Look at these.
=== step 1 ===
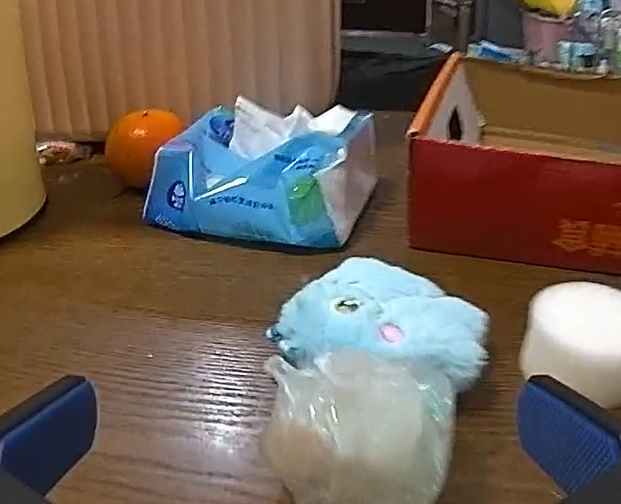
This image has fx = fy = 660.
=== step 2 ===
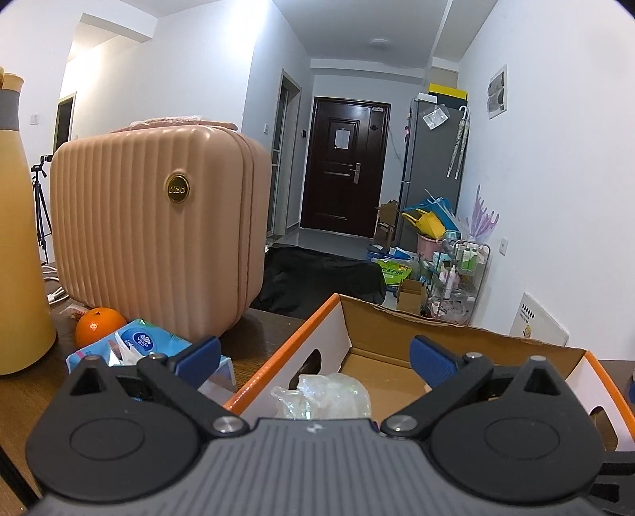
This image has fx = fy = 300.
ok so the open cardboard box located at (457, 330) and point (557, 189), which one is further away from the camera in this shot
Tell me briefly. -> That would be point (557, 189).
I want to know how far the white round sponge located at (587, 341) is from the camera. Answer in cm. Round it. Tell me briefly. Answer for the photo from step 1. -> 26 centimeters, roughly.
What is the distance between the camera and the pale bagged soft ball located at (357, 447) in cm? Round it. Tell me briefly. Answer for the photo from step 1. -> It's roughly 19 centimeters from the lens.
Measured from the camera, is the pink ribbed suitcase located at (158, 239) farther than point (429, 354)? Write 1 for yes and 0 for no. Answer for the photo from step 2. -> 1
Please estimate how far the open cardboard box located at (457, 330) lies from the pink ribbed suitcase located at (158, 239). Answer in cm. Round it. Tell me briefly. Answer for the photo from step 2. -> It comes to 33 centimeters.
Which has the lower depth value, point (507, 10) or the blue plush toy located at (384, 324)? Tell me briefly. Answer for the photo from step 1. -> That would be the blue plush toy located at (384, 324).
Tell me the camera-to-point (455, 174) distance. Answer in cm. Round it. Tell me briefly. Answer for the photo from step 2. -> 250 centimeters.
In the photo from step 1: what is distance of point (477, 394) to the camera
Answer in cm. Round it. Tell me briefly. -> Estimated at 28 centimeters.
